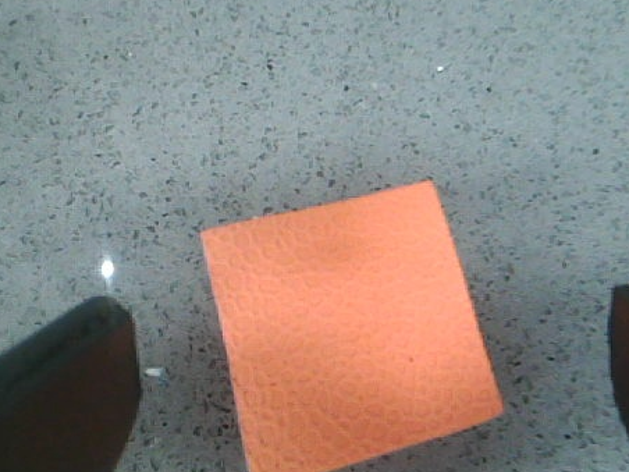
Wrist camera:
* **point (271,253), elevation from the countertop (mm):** 61
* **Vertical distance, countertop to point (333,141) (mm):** 0
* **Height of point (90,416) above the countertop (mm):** 125
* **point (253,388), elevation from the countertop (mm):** 61
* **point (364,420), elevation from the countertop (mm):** 61
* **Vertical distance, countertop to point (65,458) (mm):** 128
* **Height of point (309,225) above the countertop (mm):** 61
